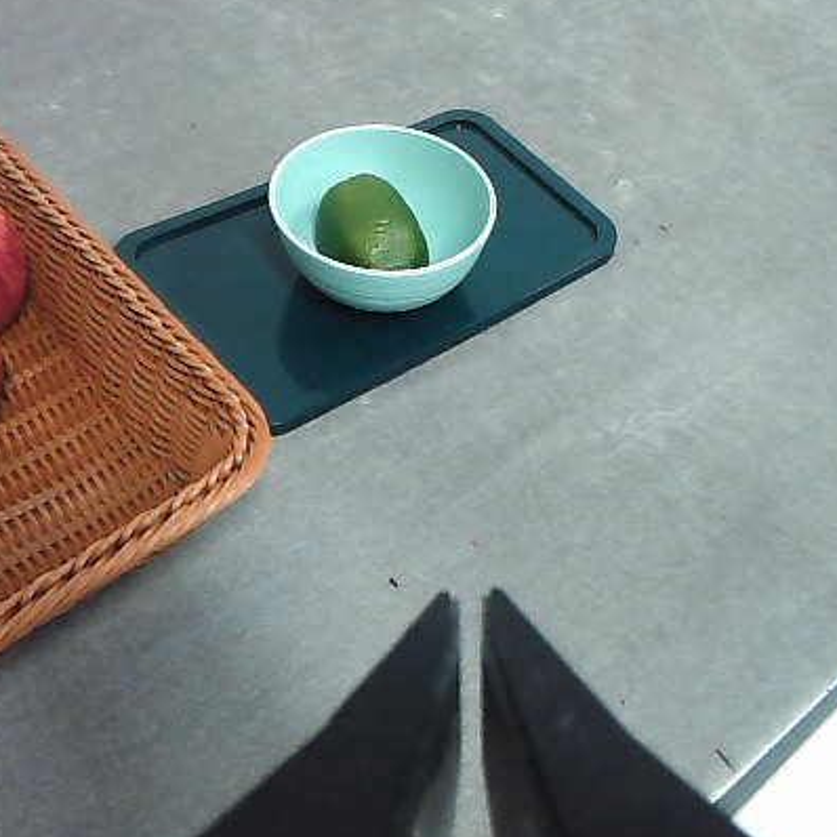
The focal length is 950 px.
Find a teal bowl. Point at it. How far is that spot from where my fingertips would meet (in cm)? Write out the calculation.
Where the fingertips would meet: pixel (479, 619), depth ≈ 12.3 cm
Teal bowl: pixel (440, 179), depth ≈ 54.2 cm
Forward = object depth - fingertip depth = 54.2 - 12.3 = 41.9 cm
Right of the fingertips ≈ -1.9 cm
Down from the fingertips ≈ -14.9 cm
Total distance = √(forward² + right² + down²) = √(41.9² + (-1.9)² + (-14.9)²) = 44.5 cm
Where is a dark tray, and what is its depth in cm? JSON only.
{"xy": [303, 352], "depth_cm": 50.9}
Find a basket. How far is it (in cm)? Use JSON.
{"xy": [127, 436], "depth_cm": 45.5}
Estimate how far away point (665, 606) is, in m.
0.440
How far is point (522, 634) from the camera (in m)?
0.108
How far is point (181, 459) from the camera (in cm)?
44.1
